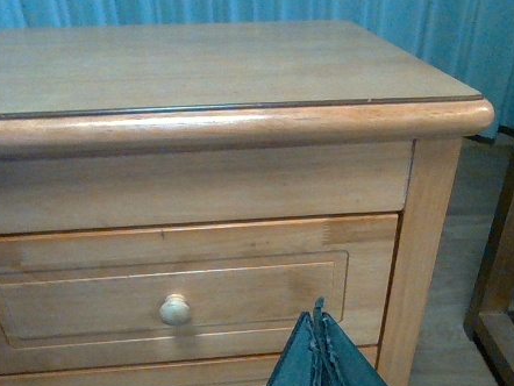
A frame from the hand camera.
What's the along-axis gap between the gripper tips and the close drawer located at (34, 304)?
0.214 meters
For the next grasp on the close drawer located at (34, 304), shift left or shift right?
Left
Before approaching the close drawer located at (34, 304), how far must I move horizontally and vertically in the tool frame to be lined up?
Left by 0.198 meters, down by 0.178 meters
